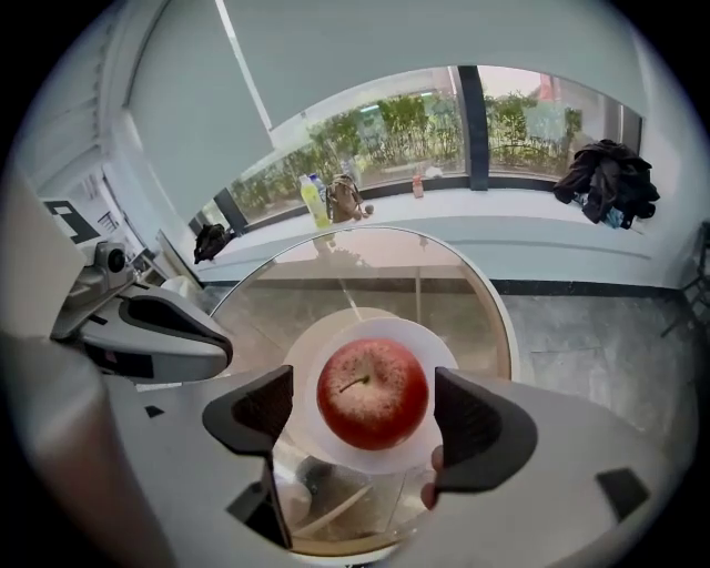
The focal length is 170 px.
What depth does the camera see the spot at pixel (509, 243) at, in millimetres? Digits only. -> 501
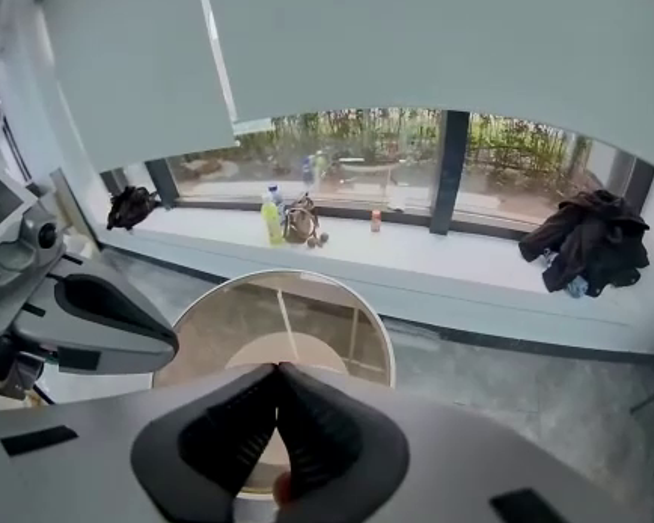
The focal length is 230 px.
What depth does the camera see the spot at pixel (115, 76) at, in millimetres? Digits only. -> 771
